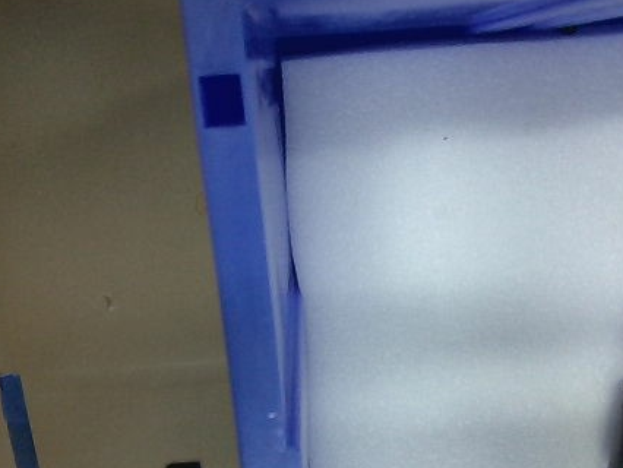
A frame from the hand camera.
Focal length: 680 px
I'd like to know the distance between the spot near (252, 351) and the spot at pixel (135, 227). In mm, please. around 131 mm
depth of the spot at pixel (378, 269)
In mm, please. around 277 mm
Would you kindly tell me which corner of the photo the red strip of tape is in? The tape-like strip is actually blue rather than red, and it is in the lower left corner.
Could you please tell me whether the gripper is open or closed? I'm afraid the gripper can't be seen clearly enough in this photo to tell whether it is open or closed.
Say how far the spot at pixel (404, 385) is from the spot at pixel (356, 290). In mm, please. around 48 mm
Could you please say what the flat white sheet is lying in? Inside the blue-sided container.
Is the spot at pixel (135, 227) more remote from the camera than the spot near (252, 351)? yes
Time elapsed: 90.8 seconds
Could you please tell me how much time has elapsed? The time elapsed is 90.8 seconds.
